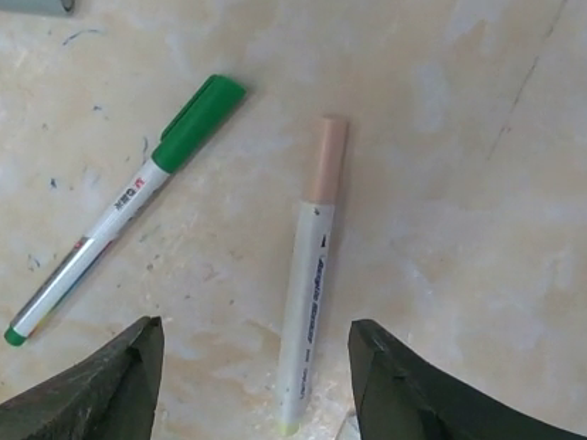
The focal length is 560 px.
The green-capped pen seen at x=124, y=205 — depth? Tell me briefly. -> Roughly 20.9cm.
Camera-to-spot at pixel x=131, y=165 range? Tell me briefly. -> Roughly 21.7cm from the viewpoint.
how far is the pale peach-capped pen seen at x=308, y=276 from the green-capped pen seen at x=124, y=205 in real life
Tell me briefly. -> 7.5cm or so.
From where this photo was taken, how far away is the pale peach-capped pen seen at x=308, y=276? Tell me briefly. -> About 21.0cm.
